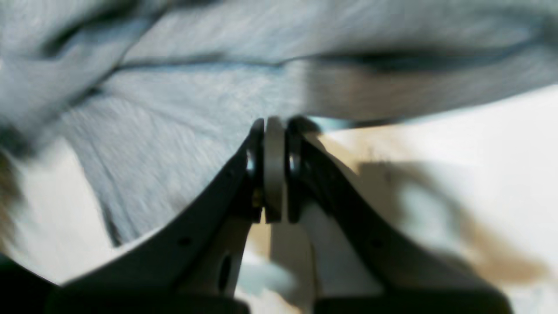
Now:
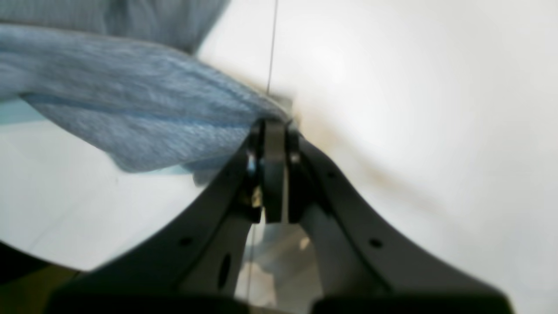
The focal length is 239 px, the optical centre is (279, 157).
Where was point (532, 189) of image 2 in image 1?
out of view
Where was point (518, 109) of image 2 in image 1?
out of view
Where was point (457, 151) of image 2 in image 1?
out of view
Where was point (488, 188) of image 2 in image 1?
out of view
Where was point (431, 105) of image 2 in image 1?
out of view
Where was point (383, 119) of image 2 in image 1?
out of view
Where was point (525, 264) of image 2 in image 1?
out of view
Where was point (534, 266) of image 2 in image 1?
out of view
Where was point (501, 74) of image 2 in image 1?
out of view
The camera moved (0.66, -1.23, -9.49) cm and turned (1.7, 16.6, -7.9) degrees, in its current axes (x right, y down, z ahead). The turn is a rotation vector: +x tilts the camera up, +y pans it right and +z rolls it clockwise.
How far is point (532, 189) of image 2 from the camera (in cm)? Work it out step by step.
Match in image 1: out of view, so can't triangulate
Depth by eye ~ 18.3 cm
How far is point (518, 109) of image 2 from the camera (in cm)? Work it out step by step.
Match in image 1: out of view, so can't triangulate
Depth by eye ~ 17.6 cm
